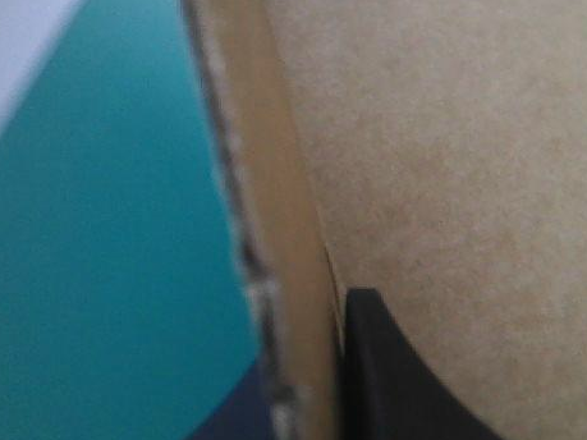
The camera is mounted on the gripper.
(1) Is the surface at <352, 301> nearer the camera than the surface at <397, 372>, or is it the reverse?
A) the surface at <397, 372> B) the surface at <352, 301>
Solution: A
(2) Estimate depth: the surface at <402, 432>.
A) 10.5 cm B) 5.1 cm C) 7.3 cm D) 3.6 cm
Solution: C
(3) I want to know how far the surface at <235, 398> is from the camera.
A) 8.3 cm B) 4.0 cm
Solution: A
(4) what is distance of the surface at <242, 434> to the camera
A) 3.2 cm B) 4.9 cm C) 11.4 cm D) 7.4 cm
Solution: D
(5) i need the depth for the surface at <406, 415>
A) 4.9 cm B) 2.0 cm C) 3.1 cm D) 7.7 cm
Solution: D
(6) camera to the surface at <431, 388> distance pls
A) 1.2 cm B) 8.4 cm C) 2.3 cm D) 4.4 cm
Solution: B
